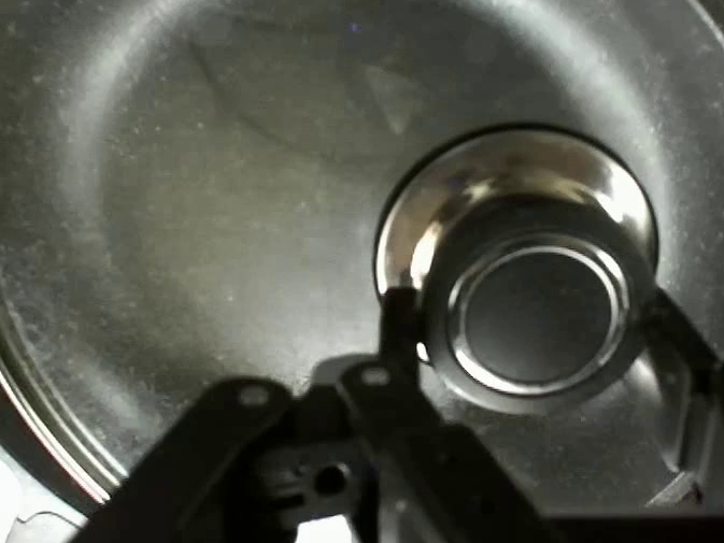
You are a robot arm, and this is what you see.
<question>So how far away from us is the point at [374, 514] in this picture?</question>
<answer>4.5 inches.</answer>
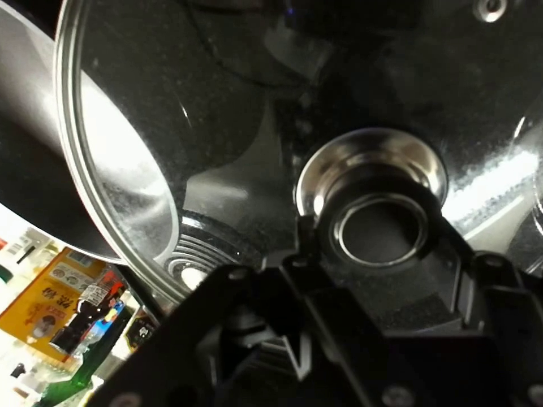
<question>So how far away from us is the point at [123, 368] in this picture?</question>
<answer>3.4 inches.</answer>
